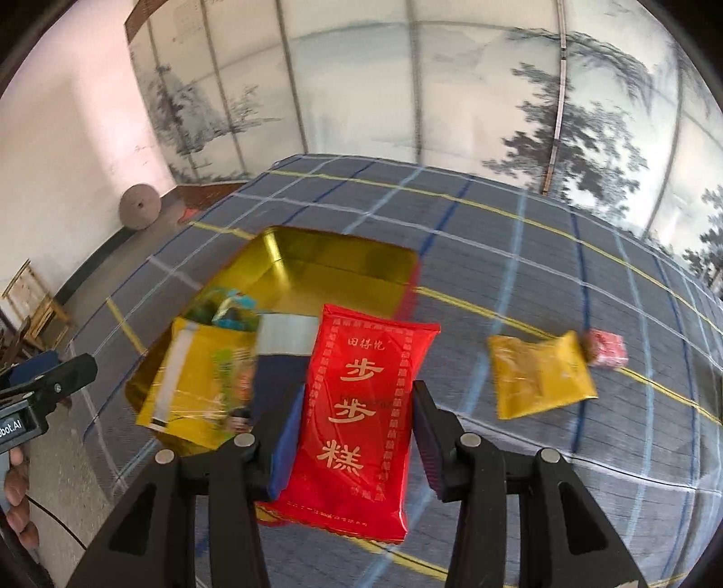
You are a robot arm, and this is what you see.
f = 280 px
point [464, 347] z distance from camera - 22.6 cm
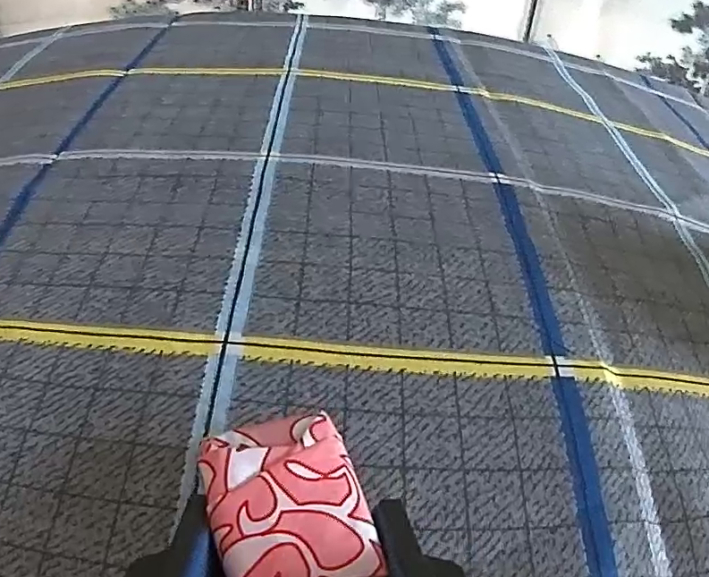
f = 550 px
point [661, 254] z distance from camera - 22.8 cm
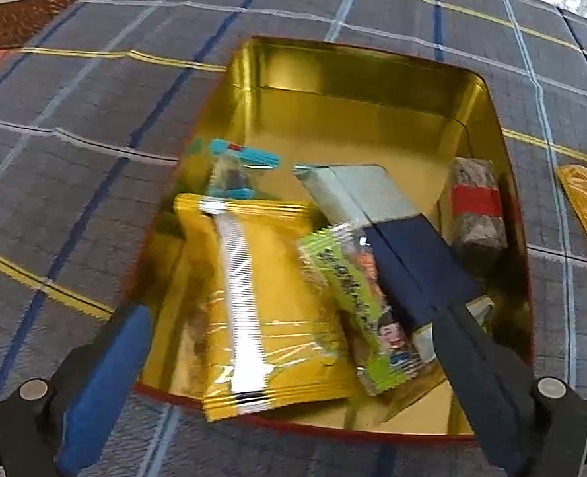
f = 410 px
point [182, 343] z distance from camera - 19.8 cm
